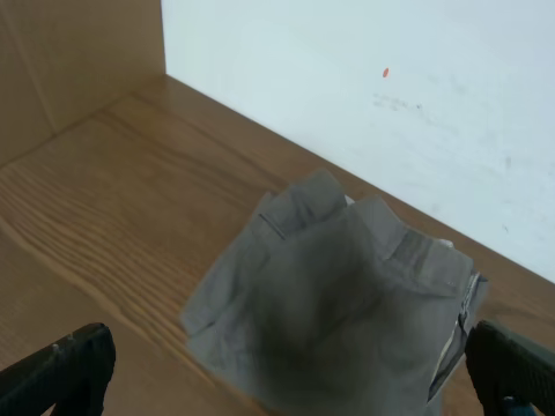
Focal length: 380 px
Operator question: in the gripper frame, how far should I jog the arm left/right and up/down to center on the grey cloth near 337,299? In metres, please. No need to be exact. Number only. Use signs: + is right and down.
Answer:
(0.05, 0.18)
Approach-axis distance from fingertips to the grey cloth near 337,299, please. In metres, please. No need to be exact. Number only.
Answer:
0.23
